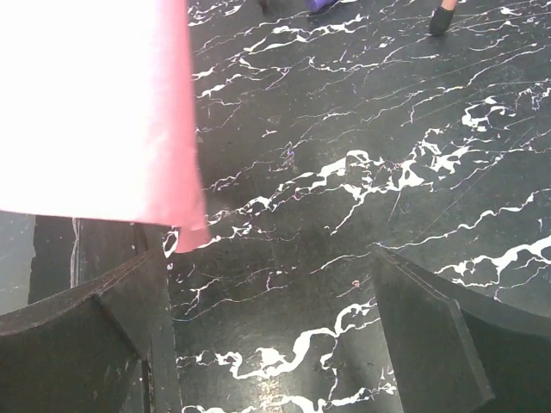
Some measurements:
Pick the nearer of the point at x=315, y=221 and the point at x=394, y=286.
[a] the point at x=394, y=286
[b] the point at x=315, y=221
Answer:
a
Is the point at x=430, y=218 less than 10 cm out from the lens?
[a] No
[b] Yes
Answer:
a
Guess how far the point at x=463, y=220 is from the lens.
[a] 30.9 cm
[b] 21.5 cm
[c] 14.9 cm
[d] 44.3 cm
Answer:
a
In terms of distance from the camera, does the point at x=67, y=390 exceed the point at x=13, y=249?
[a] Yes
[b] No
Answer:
b
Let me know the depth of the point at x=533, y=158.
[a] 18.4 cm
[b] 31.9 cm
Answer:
b
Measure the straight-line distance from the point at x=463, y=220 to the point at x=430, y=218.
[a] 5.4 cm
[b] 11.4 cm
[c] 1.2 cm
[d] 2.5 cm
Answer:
d
